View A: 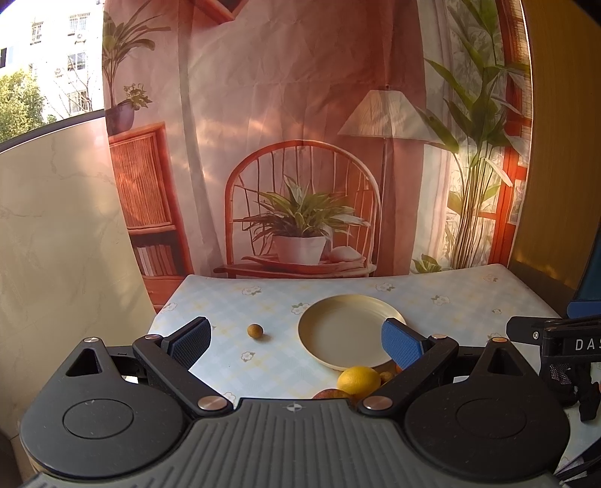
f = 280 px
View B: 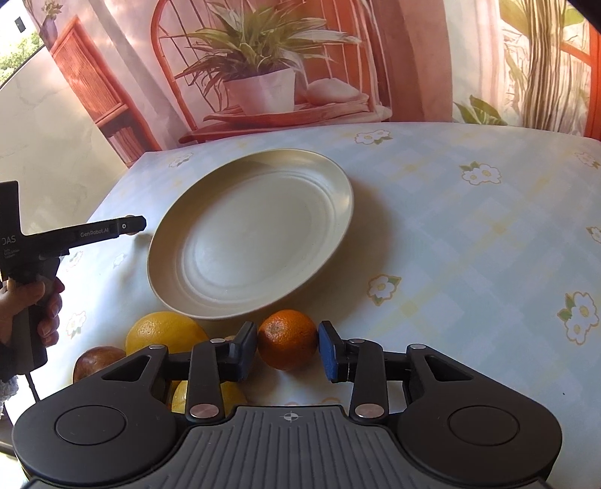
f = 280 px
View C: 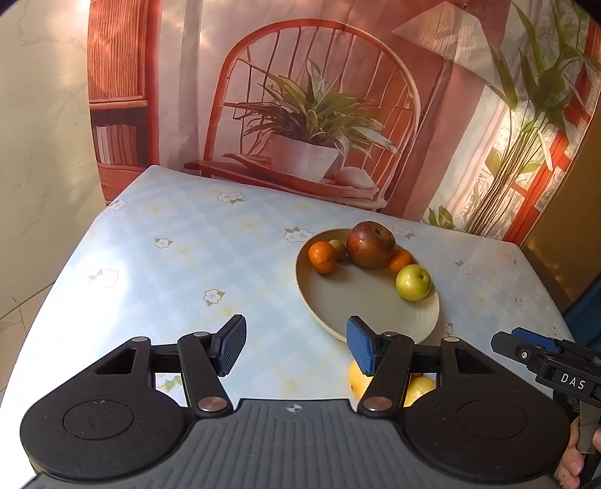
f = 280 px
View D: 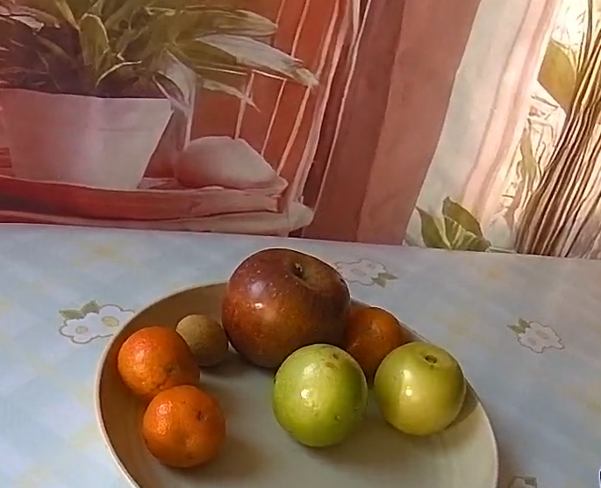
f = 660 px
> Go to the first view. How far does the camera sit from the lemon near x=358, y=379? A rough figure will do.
roughly 36 cm
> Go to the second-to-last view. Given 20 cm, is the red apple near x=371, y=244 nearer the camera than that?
no
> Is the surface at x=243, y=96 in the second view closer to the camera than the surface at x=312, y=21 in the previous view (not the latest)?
no
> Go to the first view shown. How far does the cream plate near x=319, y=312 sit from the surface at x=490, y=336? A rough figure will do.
roughly 36 cm
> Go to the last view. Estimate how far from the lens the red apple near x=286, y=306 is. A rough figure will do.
roughly 32 cm
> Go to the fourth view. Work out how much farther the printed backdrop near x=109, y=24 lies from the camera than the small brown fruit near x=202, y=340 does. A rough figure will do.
roughly 15 cm
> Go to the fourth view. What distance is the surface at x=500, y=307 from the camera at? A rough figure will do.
roughly 49 cm
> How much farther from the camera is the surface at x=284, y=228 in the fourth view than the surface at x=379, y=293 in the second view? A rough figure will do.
44 cm
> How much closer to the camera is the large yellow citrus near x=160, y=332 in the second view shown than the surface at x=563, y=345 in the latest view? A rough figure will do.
30 cm
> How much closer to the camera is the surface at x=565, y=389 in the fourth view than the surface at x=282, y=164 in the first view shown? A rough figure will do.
24 cm
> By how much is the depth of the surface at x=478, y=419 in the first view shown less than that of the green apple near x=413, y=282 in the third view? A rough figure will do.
28 cm
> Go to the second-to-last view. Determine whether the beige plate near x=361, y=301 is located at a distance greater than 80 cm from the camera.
no
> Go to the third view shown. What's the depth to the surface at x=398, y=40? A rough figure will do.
roughly 37 cm
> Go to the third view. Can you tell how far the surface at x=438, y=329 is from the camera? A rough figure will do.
roughly 33 cm
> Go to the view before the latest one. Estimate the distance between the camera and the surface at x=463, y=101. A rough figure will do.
roughly 43 cm
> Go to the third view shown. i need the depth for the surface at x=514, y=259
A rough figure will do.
roughly 51 cm
